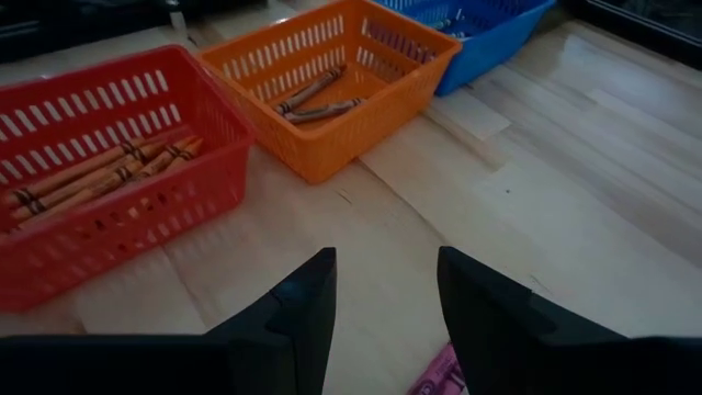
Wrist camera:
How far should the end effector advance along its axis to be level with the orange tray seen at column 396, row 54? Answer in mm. ~217 mm.
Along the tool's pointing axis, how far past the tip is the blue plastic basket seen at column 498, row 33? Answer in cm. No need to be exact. ~22 cm.
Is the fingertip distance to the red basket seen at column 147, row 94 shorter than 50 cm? Yes.
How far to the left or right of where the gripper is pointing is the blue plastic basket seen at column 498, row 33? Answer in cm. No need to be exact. 11 cm right.
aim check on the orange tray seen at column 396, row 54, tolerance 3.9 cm No.
